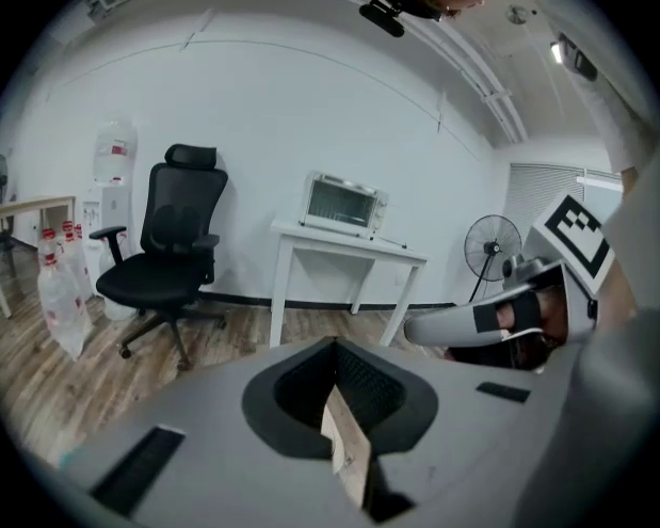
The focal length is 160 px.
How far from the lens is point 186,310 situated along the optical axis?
2.555ft

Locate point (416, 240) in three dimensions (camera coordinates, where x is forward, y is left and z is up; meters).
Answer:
(1.479, -0.859, 0.232)

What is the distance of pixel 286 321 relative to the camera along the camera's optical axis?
46.33 inches

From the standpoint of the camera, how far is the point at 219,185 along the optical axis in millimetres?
810

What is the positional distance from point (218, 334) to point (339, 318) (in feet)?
3.106

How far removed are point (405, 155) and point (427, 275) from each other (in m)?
1.298

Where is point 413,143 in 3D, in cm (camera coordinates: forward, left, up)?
(113.3, -74.0, 107.4)

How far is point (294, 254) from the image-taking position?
1.199 m

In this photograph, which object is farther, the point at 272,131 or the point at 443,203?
the point at 443,203

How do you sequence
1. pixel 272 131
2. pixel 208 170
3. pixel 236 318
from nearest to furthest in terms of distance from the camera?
1. pixel 208 170
2. pixel 272 131
3. pixel 236 318

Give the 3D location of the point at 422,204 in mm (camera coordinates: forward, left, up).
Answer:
(1364, -890, 572)

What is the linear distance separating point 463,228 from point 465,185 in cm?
54.1

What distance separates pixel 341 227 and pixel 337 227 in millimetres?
21

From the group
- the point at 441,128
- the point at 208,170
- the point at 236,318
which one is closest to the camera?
the point at 208,170

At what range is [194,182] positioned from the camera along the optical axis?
2.431ft

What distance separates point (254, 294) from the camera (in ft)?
3.988

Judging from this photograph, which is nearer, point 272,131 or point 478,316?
point 478,316

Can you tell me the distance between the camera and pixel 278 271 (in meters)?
0.630

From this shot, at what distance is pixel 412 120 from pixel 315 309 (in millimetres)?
1955

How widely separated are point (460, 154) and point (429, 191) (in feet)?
2.450

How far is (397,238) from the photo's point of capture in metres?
1.404

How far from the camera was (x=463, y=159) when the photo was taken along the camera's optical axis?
1337 mm

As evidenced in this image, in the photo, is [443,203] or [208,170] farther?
[443,203]
